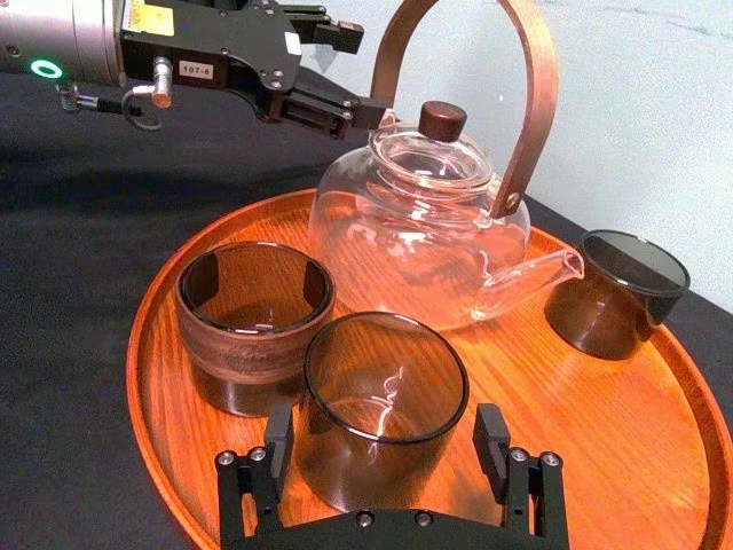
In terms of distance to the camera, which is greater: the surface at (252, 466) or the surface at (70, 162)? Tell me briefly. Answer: That would be the surface at (70, 162).
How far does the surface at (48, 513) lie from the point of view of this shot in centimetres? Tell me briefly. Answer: I'd say 18 cm.
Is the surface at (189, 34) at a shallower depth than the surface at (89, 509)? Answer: no
